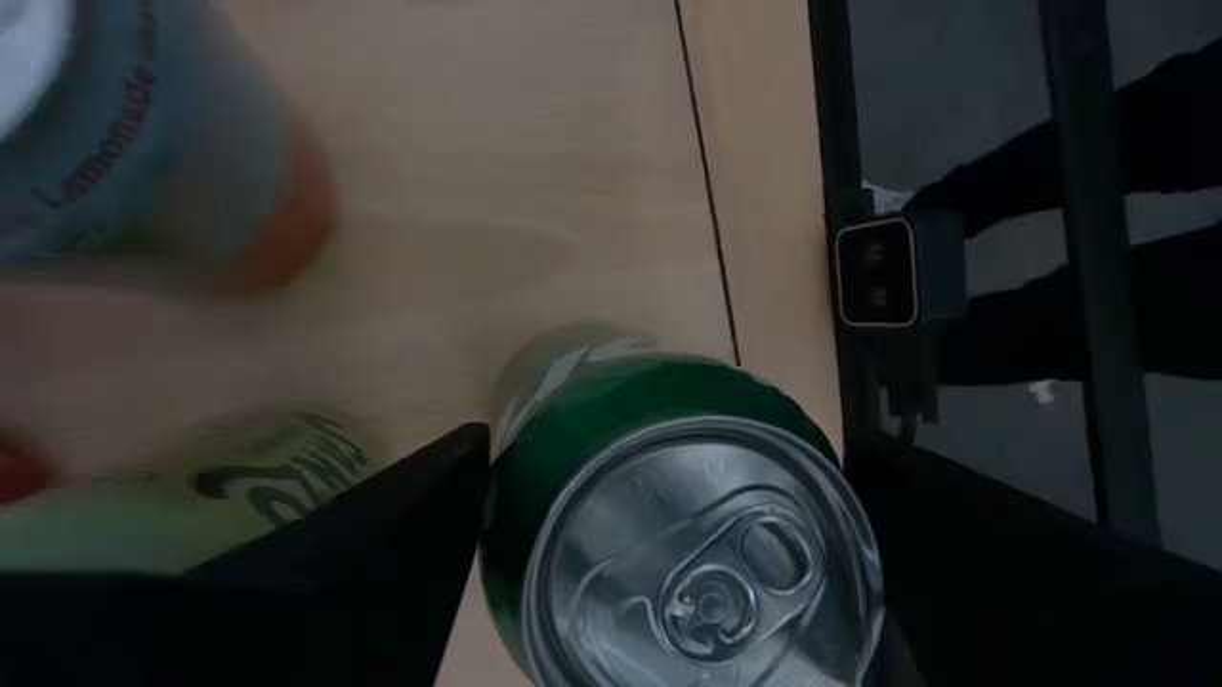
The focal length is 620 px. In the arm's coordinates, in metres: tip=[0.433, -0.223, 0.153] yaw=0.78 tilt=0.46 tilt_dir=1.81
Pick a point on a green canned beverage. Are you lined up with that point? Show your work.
Green canned beverage: pixel (680, 554)
Going straight down, the gripper lands at: (672, 457)
Gap right in the image ~ -0.006 m
Gap up in the image ~ -0.011 m
Image right, in the arm's axes = (cos(yaw), sin(yaw)) = (cos(0.78), sin(0.78)) = (0.711, 0.703)
Image up, in the arm's axes = (-sin(yaw), cos(yaw)) = (-0.703, 0.711)
Move = gap right * image right + gap up * image up = -0.006 * (0.711, 0.703) + (-0.011) * (-0.703, 0.711) = (0.003, -0.012) m
Goal = tip + move = (0.433, -0.223) + (0.003, -0.012) = (0.436, -0.235) m
Distance to move = sqrt(0.003**2 + (-0.012)**2) = 0.012 m
Lined up (within 0.02 m)? 0.012 < 0.02, so yes
